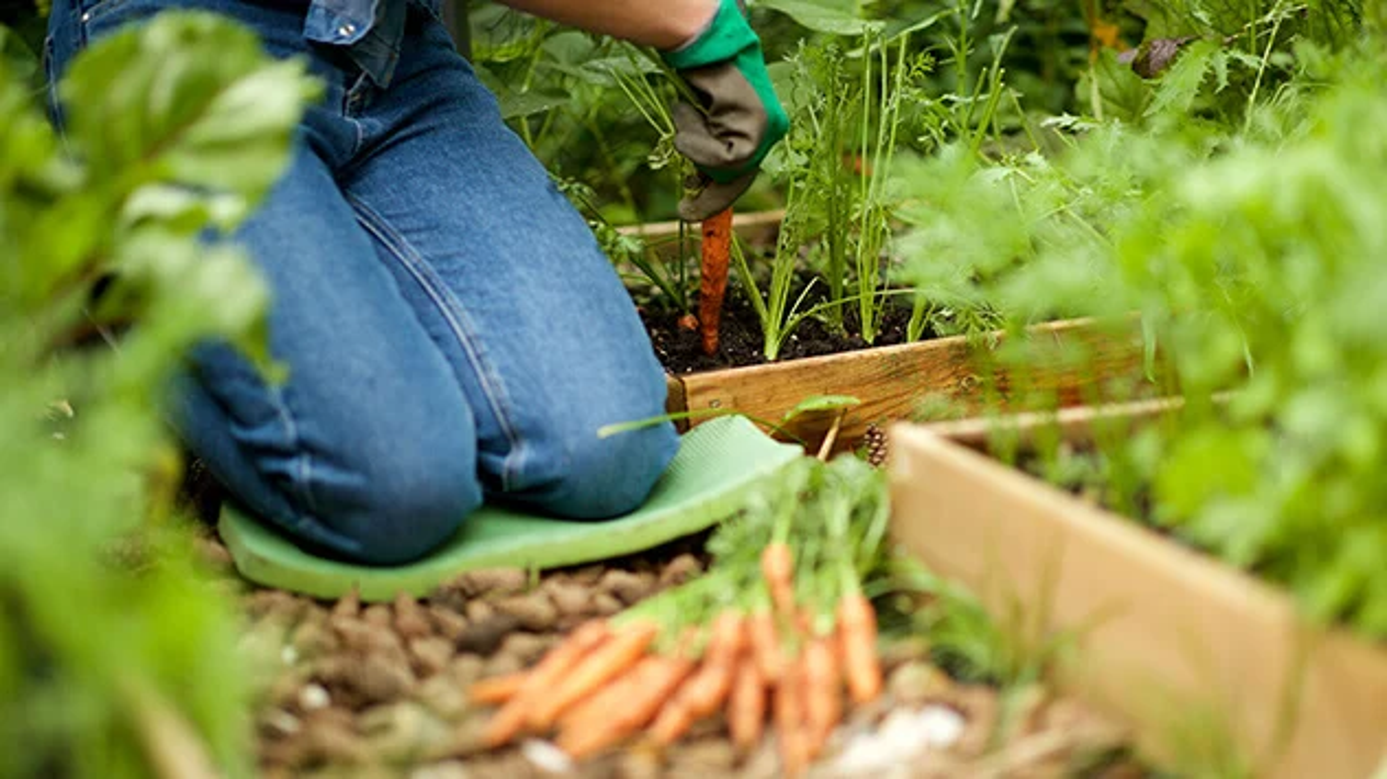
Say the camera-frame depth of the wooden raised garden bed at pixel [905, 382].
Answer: 177.1 cm
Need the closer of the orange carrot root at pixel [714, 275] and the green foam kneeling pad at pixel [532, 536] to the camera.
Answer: the green foam kneeling pad
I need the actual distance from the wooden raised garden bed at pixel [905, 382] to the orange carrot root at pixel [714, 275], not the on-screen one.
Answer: 17.9 cm
